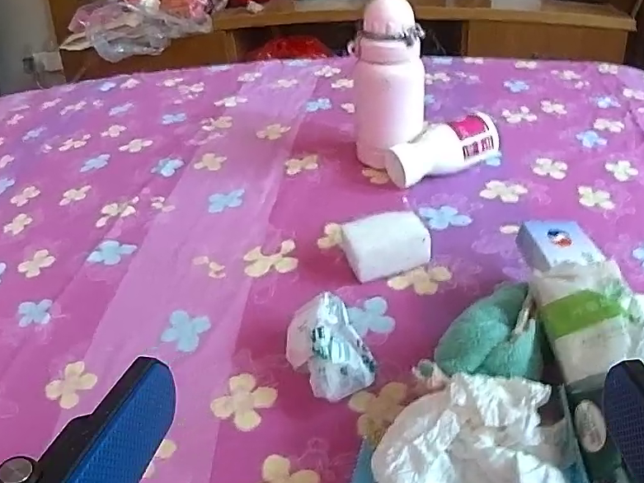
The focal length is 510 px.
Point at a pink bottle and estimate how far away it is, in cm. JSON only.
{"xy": [389, 72], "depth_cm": 44.8}
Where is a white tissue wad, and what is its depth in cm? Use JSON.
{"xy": [321, 336], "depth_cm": 28.4}
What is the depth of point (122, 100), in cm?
71.9
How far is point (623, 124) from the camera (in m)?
0.601
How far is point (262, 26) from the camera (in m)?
1.459
